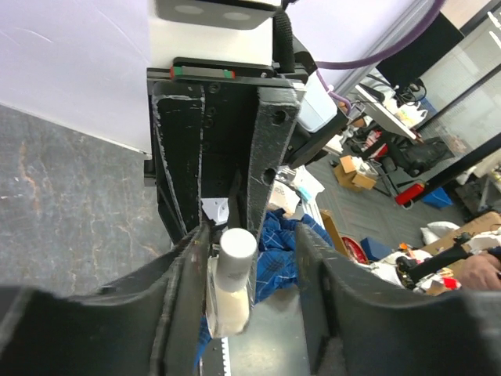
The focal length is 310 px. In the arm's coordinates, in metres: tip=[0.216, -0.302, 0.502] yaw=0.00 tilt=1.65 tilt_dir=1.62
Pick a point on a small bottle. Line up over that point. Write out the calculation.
Small bottle: pixel (228, 269)
Where the gripper would land: below the picture
Error right in the picture ≈ -0.008 m
Error up in the picture ≈ -0.023 m, after correcting for the viewing angle (in raw pixels, the point is above the landing spot)
Picture right, in the arm's axes = (cos(yaw), sin(yaw)) = (cos(0.00), sin(0.00)) = (1.000, 0.000)
Picture up, in the arm's axes = (-sin(yaw), cos(yaw)) = (0.000, 1.000)
Move = error right × picture right + error up × picture up = -0.008 × (1.000, 0.000) + (-0.023) × (0.000, 1.000) = (-0.008, -0.023) m
Target = tip + move = (0.216, -0.302) + (-0.008, -0.023) = (0.208, -0.325) m
Length of the move = √((-0.008)² + (-0.023)²) = 0.024 m
Lined up before moving (within 0.02 m)? 0.024 ≥ 0.02, so no
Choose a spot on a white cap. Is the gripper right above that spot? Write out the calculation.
White cap: pixel (239, 244)
Where the gripper would land: below the picture
Error right in the picture ≈ -0.009 m
Error up in the picture ≈ -0.017 m, after correcting for the viewing angle (in raw pixels, the point is above the landing spot)
Picture right, in the arm's axes = (cos(yaw), sin(yaw)) = (cos(0.00), sin(0.00)) = (1.000, 0.000)
Picture up, in the arm's axes = (-sin(yaw), cos(yaw)) = (0.000, 1.000)
Move = error right × picture right + error up × picture up = -0.009 × (1.000, 0.000) + (-0.017) × (0.000, 1.000) = (-0.009, -0.017) m
Target = tip + move = (0.216, -0.302) + (-0.009, -0.017) = (0.207, -0.319) m
Length of the move = √((-0.009)² + (-0.017)²) = 0.019 m
Lined up (within 0.02 m)? 0.019 < 0.02, so yes
